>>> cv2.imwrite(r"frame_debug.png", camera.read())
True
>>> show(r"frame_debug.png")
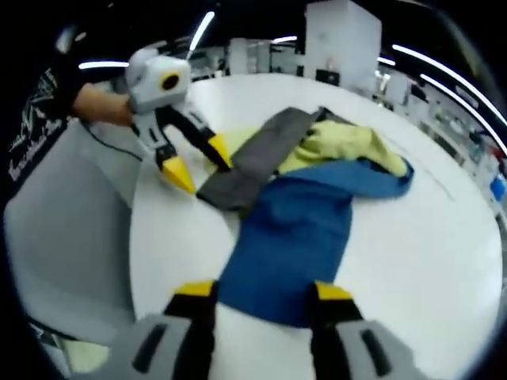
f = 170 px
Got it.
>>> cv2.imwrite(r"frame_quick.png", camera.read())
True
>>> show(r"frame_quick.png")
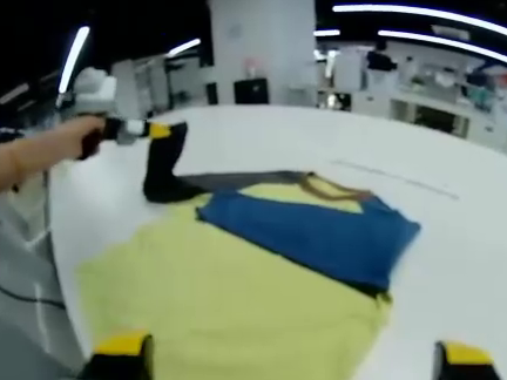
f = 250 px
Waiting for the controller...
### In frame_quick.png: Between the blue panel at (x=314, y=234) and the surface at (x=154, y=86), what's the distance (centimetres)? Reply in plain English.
About 588.1 cm apart.

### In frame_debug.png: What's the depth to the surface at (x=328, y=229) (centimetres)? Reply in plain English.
Around 14.1 cm.

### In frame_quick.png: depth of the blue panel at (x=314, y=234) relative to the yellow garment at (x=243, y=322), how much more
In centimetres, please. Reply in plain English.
My estimate is 10.1 cm.

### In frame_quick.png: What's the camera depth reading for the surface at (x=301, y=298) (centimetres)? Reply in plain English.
Its depth is about 21.8 cm.

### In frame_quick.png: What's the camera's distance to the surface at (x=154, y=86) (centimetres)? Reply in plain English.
I'd estimate 505.3 cm.

